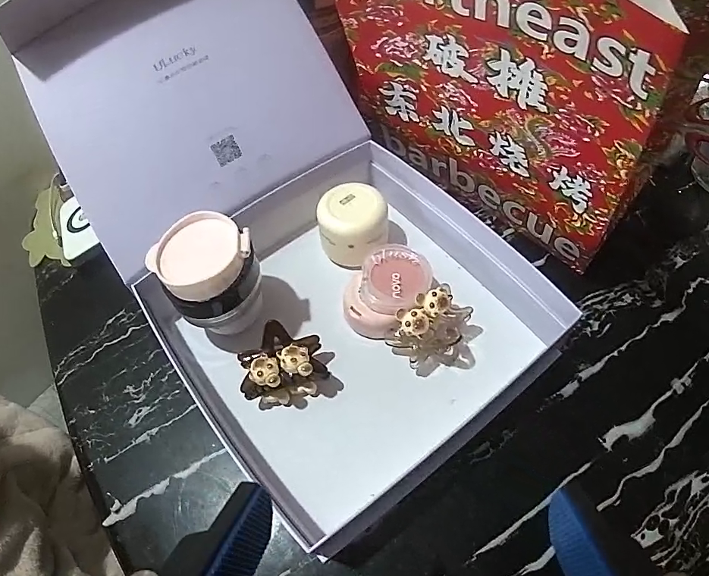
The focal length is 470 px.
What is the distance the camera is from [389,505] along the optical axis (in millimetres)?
255

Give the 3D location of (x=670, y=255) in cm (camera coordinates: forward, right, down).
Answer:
(37.0, 29.6, -4.3)

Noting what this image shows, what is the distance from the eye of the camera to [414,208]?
0.377 metres

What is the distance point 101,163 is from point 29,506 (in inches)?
13.25

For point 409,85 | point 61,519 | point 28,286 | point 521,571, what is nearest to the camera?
point 521,571

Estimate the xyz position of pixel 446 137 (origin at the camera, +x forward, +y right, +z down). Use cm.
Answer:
(35.9, 7.0, -12.3)

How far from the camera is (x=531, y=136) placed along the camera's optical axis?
28.8 cm

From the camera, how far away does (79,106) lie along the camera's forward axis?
11.15 inches

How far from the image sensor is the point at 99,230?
298mm

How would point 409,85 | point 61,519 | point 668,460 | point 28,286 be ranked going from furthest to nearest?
point 28,286 > point 61,519 > point 409,85 > point 668,460

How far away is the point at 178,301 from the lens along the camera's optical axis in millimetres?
283

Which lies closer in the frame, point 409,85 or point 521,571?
point 521,571

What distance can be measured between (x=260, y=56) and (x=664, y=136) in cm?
32.4

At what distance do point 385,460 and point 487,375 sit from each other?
0.093 metres

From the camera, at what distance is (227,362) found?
33.0cm

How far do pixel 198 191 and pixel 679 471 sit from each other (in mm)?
408

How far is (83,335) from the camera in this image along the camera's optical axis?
36.0cm

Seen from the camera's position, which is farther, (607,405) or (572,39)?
(607,405)

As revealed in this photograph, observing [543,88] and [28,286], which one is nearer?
[543,88]

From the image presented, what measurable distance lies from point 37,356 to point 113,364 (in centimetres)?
40.8

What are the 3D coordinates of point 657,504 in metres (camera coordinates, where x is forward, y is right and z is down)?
(0.249, 0.211, 0.146)

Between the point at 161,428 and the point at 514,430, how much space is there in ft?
0.827

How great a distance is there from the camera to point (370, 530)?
0.262 m
